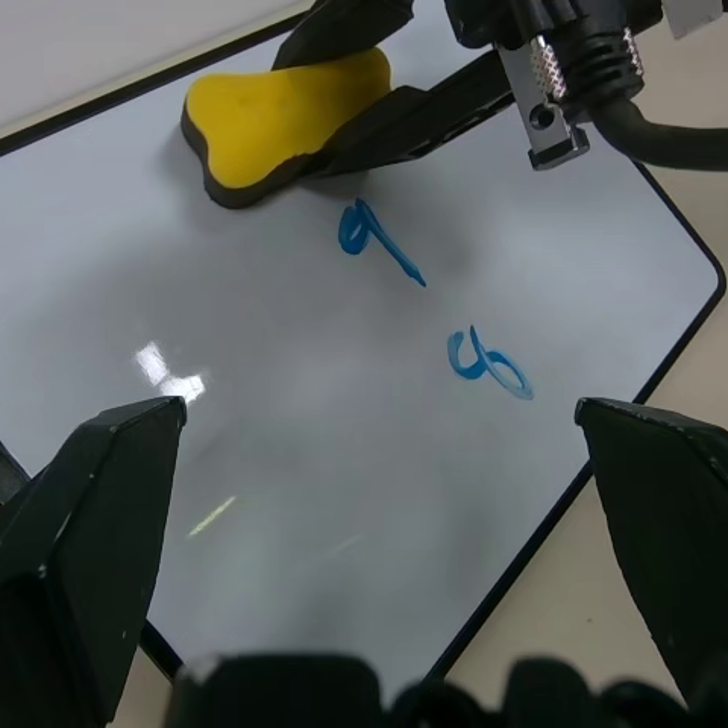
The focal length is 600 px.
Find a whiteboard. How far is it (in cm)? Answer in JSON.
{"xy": [367, 473], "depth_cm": 16.7}
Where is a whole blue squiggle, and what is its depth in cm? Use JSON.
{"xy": [357, 223], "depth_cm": 18.9}
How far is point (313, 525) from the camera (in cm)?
15.7
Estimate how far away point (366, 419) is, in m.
0.17
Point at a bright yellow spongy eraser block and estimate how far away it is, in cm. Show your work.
Position in the image: (255, 128)
Edge pixels: (281, 69), (298, 174)
Size in the image = √((298 - 281)² + (174 - 69)²) = 106 px
Physical size ≈ 3.2 cm
Distance from the camera = focal length · physical size / size in the image = 600 · 3.2 / 106 = 18.1 cm
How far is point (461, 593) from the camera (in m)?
0.17
